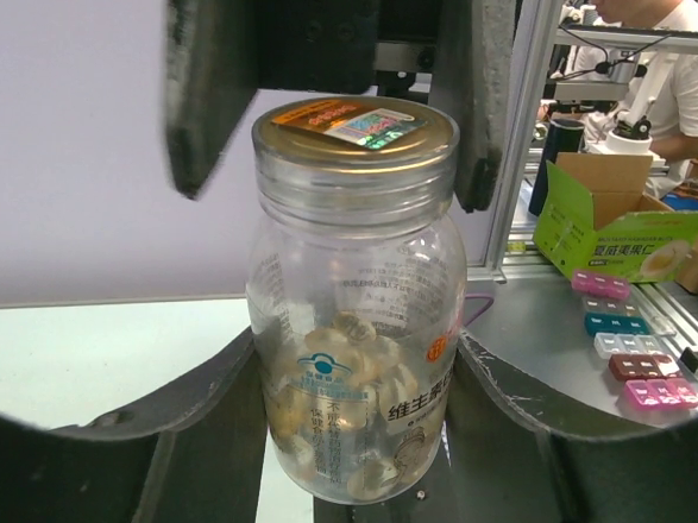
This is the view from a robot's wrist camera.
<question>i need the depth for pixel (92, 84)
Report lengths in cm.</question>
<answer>65.5</answer>
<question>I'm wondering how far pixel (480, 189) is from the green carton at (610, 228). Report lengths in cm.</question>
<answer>73.7</answer>
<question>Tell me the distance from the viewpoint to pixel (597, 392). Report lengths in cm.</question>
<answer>61.9</answer>
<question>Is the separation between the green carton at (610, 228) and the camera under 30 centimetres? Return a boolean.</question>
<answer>False</answer>
